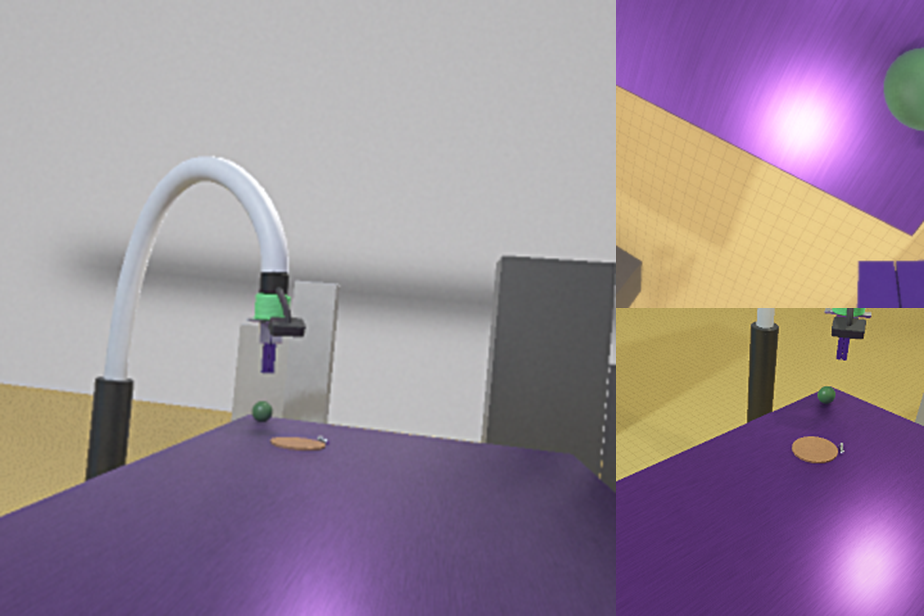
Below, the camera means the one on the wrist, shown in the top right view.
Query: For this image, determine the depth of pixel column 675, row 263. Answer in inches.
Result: approx. 47.1 inches
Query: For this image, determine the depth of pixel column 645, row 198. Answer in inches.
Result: approx. 43.9 inches
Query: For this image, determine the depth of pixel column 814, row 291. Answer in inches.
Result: approx. 41.2 inches
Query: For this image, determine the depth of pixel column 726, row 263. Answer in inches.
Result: approx. 43.7 inches
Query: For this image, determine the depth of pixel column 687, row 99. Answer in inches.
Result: approx. 7.6 inches
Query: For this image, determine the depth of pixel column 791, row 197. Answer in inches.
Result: approx. 36.8 inches
